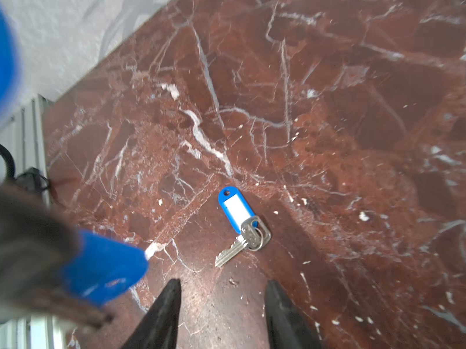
Operator: Suppose I flip the picture like a mirror. Where does the blue tag located at (236, 207) land relative to the marble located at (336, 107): right or left?
Robot: right
Operator: To check whether a tray fits between them, you run a ruler from the marble toward the blue tag located at (236, 207). Which way in the picture does it point, right or left?
Robot: left
Operator: If a banner gradually covered the image from the top down, which of the marble or the key located at (228, 253) would be hidden first?
Robot: the marble
